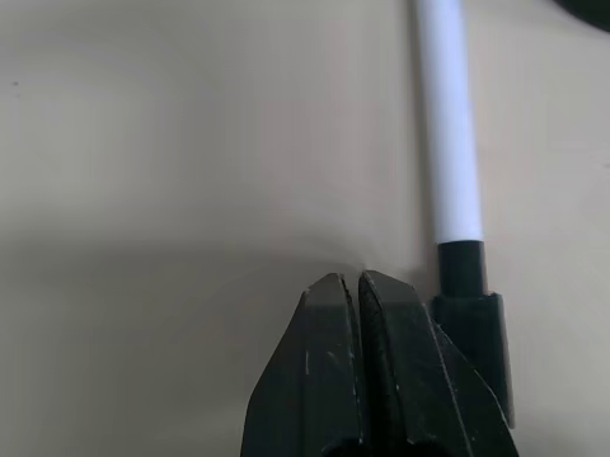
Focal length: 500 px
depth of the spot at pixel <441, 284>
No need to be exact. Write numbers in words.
ninety-eight millimetres
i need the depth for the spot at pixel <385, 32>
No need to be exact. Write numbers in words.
one hundred eight millimetres
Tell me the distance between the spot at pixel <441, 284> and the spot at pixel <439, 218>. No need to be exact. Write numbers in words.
thirteen millimetres
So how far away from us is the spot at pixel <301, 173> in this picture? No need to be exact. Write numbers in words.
one hundred six millimetres
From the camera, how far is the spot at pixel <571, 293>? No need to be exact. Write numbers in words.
ninety-four millimetres
